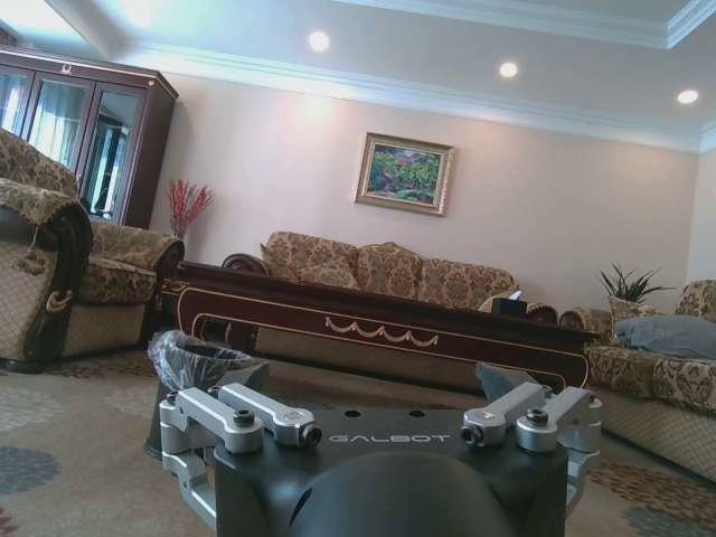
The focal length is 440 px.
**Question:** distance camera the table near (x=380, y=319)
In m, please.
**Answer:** The table near (x=380, y=319) sits about 1.76 meters away.

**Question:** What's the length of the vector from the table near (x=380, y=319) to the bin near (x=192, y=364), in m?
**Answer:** roughly 0.85 meters

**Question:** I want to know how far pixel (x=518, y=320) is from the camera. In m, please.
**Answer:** Looks like 1.73 meters.

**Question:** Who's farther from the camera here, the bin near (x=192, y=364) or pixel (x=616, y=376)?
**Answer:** Pixel (x=616, y=376) is the more distant one.

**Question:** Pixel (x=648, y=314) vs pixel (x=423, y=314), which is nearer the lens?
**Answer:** The closer one is pixel (x=423, y=314).

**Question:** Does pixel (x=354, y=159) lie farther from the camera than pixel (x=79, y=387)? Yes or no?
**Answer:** Yes.

